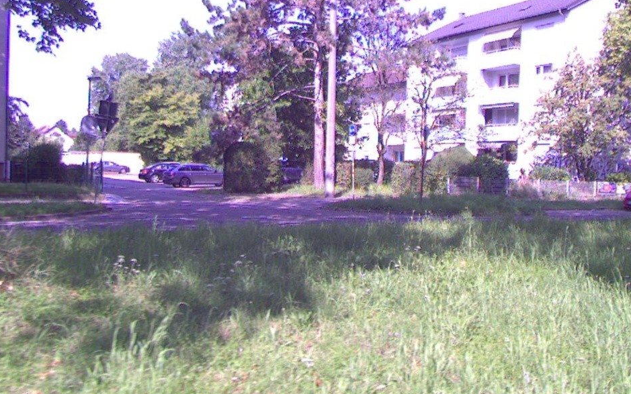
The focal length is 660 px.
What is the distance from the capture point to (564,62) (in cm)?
3890

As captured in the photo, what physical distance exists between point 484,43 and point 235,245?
48.8m

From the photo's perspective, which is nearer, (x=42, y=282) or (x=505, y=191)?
(x=42, y=282)

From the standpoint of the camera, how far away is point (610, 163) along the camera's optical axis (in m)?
48.6

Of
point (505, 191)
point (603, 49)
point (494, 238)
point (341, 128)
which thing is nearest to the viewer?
point (494, 238)

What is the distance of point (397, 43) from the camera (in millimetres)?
33441

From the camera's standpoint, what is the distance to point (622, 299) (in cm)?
531

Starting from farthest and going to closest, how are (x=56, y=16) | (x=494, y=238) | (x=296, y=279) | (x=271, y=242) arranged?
(x=56, y=16) → (x=494, y=238) → (x=271, y=242) → (x=296, y=279)

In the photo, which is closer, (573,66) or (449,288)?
(449,288)

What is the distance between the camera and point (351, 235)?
8807mm

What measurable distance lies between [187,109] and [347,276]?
71.8 meters

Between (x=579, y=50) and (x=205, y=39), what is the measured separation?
93.1ft

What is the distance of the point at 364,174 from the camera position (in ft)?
104

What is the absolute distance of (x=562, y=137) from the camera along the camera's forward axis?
151ft

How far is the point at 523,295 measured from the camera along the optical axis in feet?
17.5

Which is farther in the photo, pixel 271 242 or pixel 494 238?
pixel 494 238

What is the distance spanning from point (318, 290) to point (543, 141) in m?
44.8

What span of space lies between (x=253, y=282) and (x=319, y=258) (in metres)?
1.45

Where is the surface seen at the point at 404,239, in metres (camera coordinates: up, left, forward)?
(-0.52, -1.12, 8.41)

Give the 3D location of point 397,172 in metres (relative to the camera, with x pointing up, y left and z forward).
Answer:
(1.12, -3.98, 32.03)

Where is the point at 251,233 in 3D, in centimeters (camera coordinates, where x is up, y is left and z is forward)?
(-45, 81, 845)

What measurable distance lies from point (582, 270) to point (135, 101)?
7178cm

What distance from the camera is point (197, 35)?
31.5 metres
